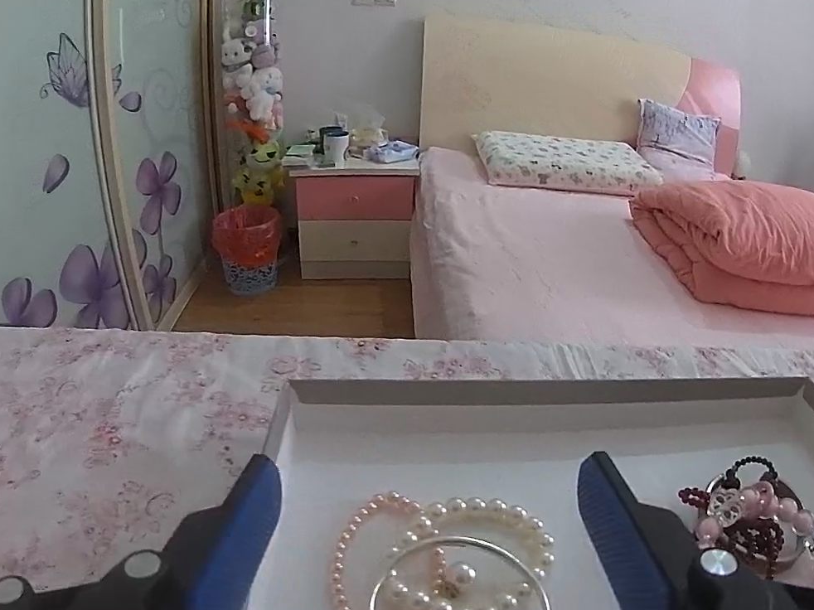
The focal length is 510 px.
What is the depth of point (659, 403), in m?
0.27
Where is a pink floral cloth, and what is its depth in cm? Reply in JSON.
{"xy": [39, 454], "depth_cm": 22.0}
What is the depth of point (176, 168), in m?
1.59
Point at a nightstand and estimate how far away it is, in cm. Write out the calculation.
Pixel: (356, 211)
Endpoints: (354, 158), (354, 278)
Size in pixels = 278 - 158 = 120 px
True size ≈ 45.6 cm
Depth = focal length × true size / size in pixels = 510 × 45.6 / 120 = 193.8 cm
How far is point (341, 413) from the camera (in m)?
0.25
